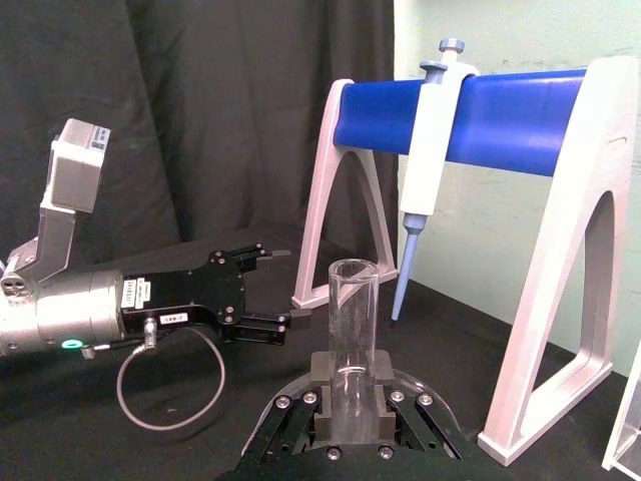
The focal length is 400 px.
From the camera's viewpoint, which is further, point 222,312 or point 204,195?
point 204,195

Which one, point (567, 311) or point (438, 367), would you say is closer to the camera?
point (438, 367)

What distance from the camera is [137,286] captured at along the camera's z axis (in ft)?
1.05

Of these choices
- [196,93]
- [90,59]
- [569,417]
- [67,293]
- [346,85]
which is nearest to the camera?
[67,293]

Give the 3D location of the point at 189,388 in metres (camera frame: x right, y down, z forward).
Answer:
(-0.128, 0.145, 0.385)

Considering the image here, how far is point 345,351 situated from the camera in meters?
0.14

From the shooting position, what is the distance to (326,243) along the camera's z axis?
0.72 meters

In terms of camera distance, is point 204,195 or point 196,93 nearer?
point 196,93

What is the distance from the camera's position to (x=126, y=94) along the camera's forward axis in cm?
62.0

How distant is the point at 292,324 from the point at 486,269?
616mm

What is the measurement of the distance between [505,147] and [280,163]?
56.7 centimetres

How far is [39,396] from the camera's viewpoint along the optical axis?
0.38m

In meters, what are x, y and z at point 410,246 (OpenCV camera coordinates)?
(0.079, 0.004, 0.345)

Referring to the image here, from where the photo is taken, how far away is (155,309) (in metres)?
0.31

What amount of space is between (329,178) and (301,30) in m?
0.41

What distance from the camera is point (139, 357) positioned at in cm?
42.9

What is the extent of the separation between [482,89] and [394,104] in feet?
0.33

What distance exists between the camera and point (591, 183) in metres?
0.24

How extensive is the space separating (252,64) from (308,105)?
0.437 ft

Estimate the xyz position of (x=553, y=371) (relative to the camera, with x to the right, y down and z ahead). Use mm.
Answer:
(234, 131, 393)

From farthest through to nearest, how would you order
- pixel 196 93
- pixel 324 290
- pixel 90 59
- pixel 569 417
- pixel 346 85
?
pixel 196 93 → pixel 90 59 → pixel 324 290 → pixel 346 85 → pixel 569 417

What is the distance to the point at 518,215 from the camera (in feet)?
2.41

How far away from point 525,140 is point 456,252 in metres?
0.63
